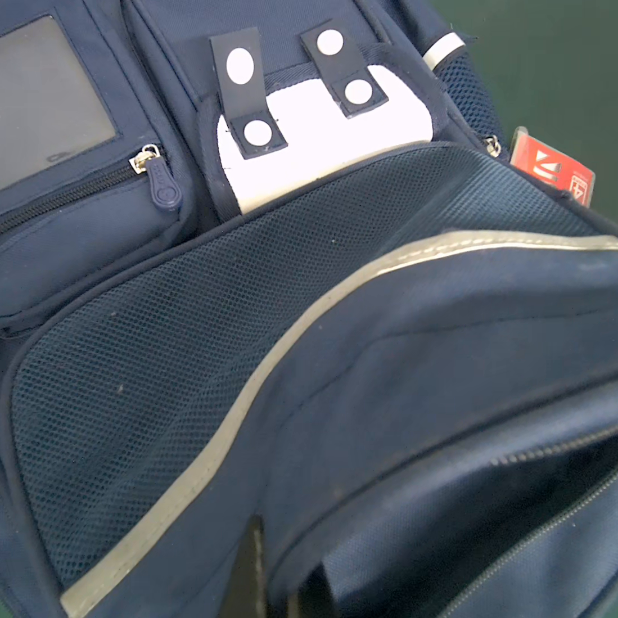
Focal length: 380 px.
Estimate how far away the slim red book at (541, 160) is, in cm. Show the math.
Real span ≈ 8.6 cm
Opposite edges: (512, 142), (592, 193)
Span in the image = √((592 − 512)² + (193 − 142)²) = 95 px
Depth = focal length × real span / span in the image = 380 × 8.6 / 95 = 34.4 cm
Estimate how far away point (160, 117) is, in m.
0.205
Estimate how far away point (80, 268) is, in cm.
18.9
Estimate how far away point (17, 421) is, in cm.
14.3
